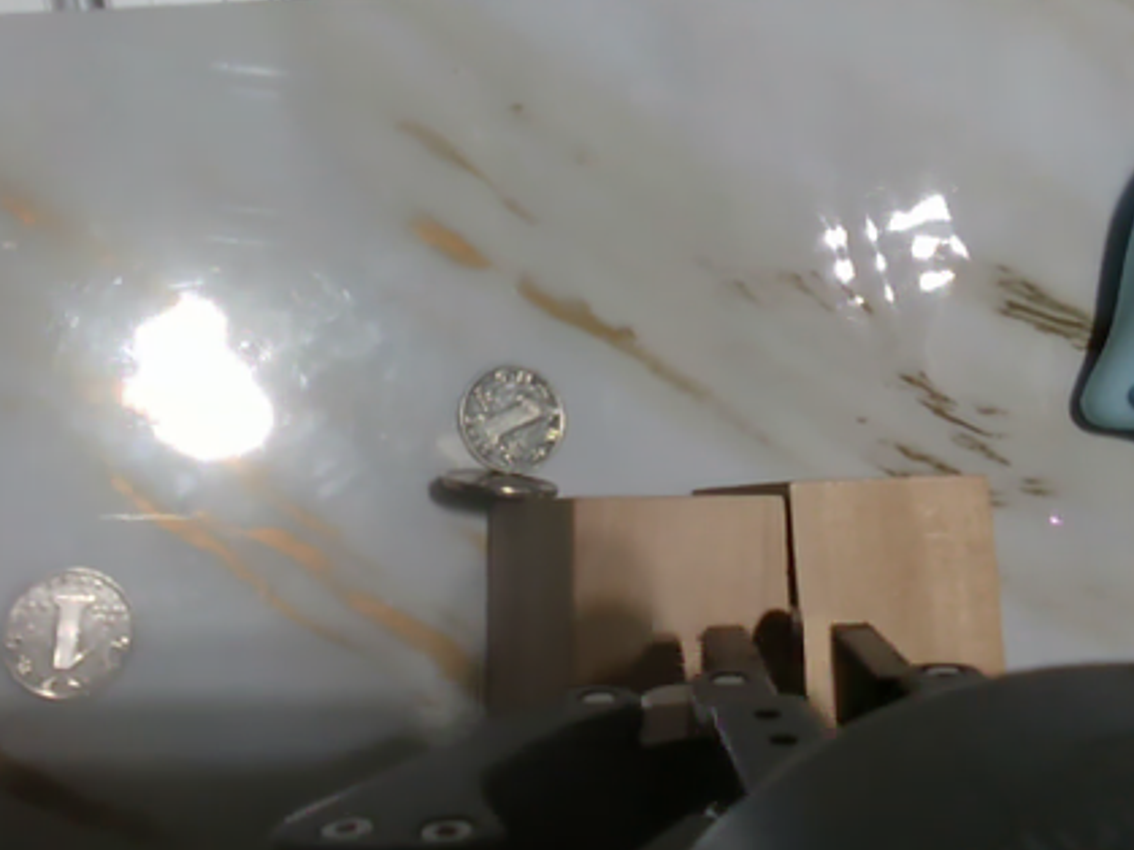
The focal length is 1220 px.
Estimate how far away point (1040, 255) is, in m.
0.34
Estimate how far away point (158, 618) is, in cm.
24.7
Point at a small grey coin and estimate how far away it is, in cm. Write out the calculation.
Pixel: (69, 618)
Edge pixels: (67, 569), (67, 697)
Size in the image = 697 - 569 = 128 px
True size: about 2.5 cm
Distance = focal length * true size / size in the image = 1220 * 2.5 / 128 = 23.8 cm
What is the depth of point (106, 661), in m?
0.24
